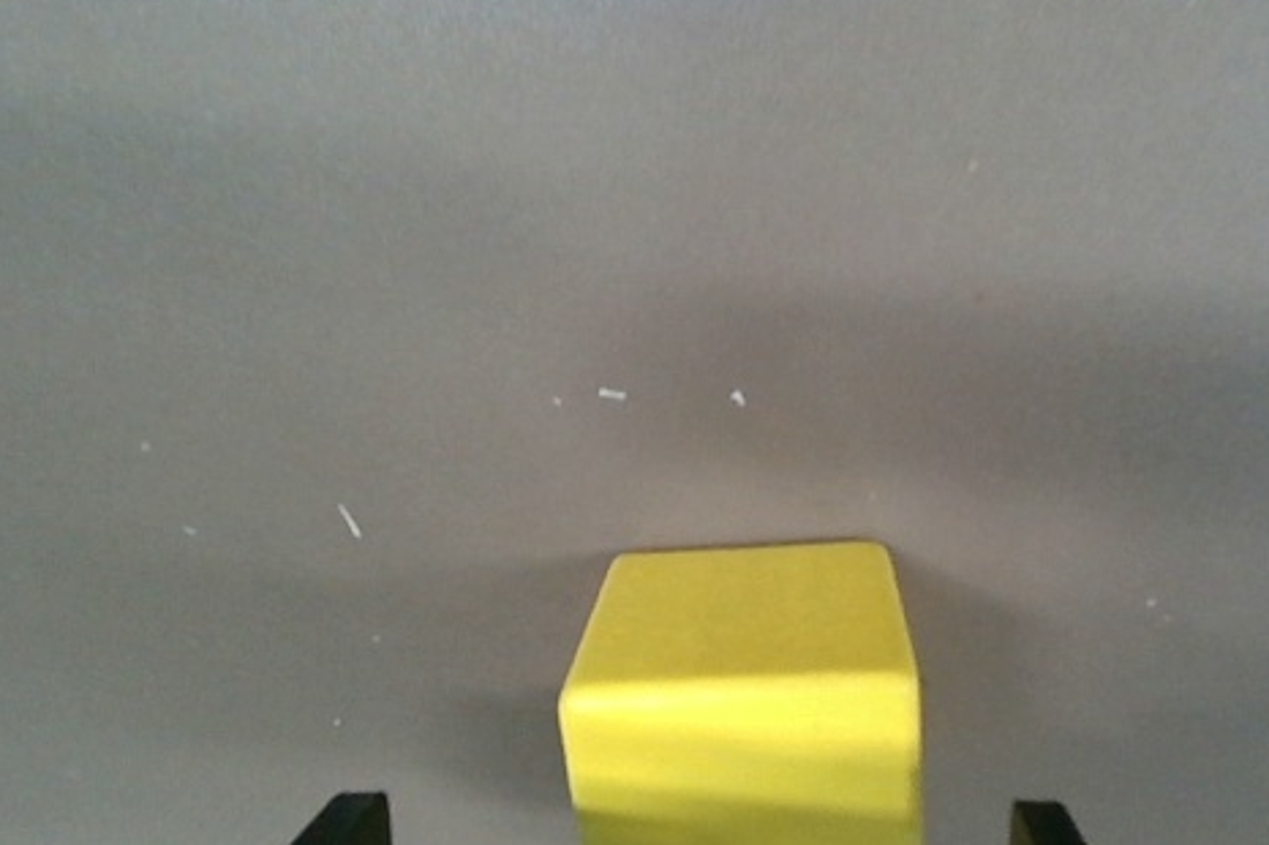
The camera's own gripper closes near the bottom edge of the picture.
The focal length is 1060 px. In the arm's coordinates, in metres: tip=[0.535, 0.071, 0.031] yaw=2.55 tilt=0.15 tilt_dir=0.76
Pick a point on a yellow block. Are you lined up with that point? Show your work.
Yellow block: at (750, 780)
Where the gripper would land: (710, 827)
Offset right in the picture ≈ 0.008 m
Offset up in the picture ≈ 0.019 m
Picture right, in the arm's axes = (cos(yaw), sin(yaw)) = (cos(2.55), sin(2.55)) = (-0.830, 0.558)
Picture up, in the arm's axes = (-sin(yaw), cos(yaw)) = (-0.558, -0.830)
Move = offset right · picture right + offset up · picture up = 0.008 · (-0.830, 0.558) + 0.019 · (-0.558, -0.830) = (-0.017, -0.011) m
Target = tip + move = (0.535, 0.071) + (-0.017, -0.011) = (0.518, 0.060) m
Distance to move = √((-0.017)² + (-0.011)²) = 0.02025 m
Lined up (within 0.02 m)? 0.02025 ≥ 0.02, so no
